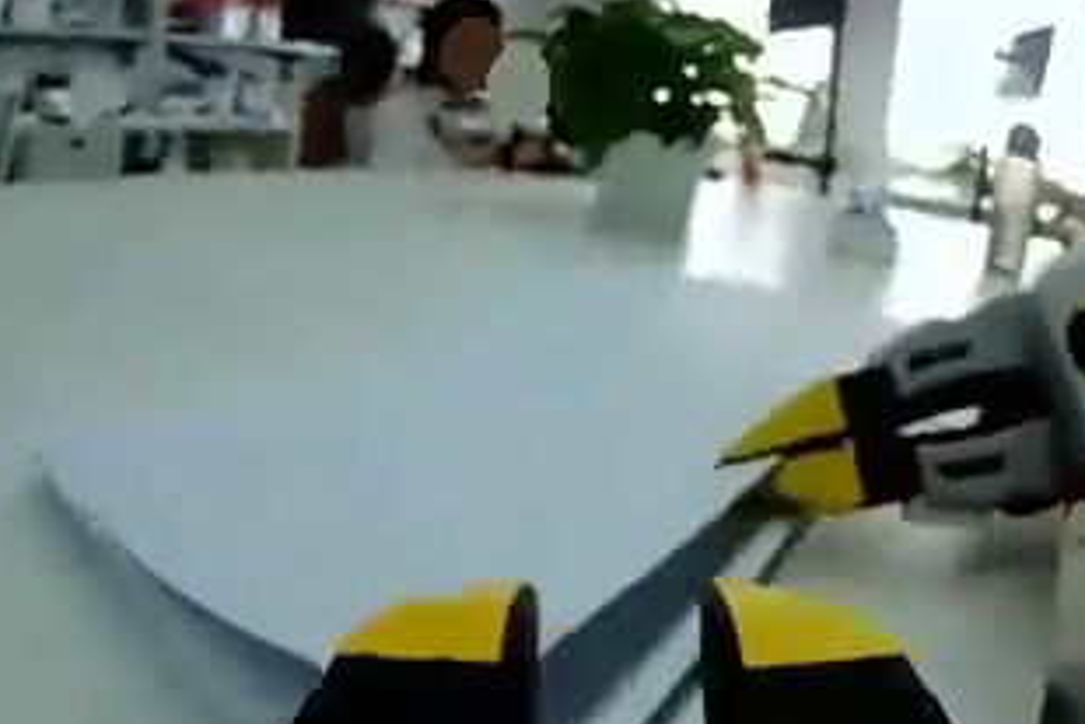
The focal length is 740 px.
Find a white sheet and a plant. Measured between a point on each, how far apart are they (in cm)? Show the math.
White sheet: at (523, 445), depth ≈ 28.1 cm
Plant: at (638, 68), depth ≈ 90.2 cm
Offset across the image ≈ 33.2 cm
Depth offset = 90.2 - 28.1 = 62.1 cm
Distance = √(offset across the image² + depth offset²) = √(33.2² + 62.1²) = 70.4 cm
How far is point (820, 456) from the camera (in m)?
0.238
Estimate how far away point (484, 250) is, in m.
0.730
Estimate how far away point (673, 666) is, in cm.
16.4
